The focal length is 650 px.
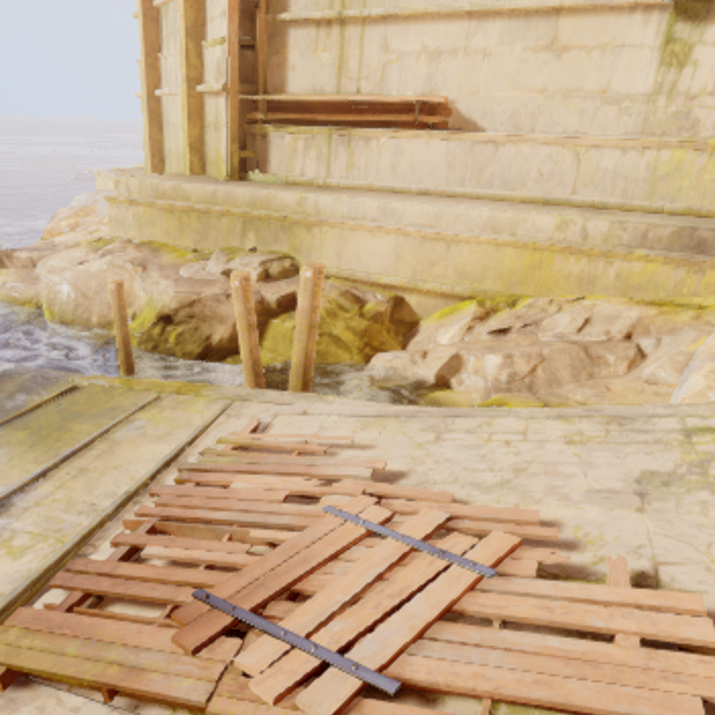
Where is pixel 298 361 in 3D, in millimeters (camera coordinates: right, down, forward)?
(-1002, 109, 10655)

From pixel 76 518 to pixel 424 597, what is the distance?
4170mm

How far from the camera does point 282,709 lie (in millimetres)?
3869

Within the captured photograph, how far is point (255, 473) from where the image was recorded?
7458 mm

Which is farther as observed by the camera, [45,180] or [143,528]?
[45,180]

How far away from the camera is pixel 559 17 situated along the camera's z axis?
13440 mm

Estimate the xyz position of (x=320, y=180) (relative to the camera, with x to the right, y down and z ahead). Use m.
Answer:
(-0.94, -3.90, 15.63)

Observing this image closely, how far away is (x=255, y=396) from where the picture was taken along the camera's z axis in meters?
10.4

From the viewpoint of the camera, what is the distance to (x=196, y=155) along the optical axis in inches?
686

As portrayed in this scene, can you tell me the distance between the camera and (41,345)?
1448 cm

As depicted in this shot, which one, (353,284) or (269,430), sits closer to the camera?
(269,430)

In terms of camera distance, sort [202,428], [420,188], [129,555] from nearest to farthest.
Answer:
[129,555] → [202,428] → [420,188]

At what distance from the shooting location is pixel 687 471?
7.02 metres

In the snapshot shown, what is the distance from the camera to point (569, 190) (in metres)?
13.8

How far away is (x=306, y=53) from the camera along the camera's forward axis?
610 inches

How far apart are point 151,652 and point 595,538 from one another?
400 cm

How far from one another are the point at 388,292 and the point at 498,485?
7165mm

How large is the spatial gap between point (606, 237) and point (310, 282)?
5.20 m

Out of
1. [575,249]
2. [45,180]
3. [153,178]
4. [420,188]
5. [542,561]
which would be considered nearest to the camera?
[542,561]

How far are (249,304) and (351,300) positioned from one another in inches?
115

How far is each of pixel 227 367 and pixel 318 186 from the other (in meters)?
5.04

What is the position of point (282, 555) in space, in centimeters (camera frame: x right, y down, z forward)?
(-68, 176, 555)

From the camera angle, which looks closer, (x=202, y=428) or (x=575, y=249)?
(x=202, y=428)
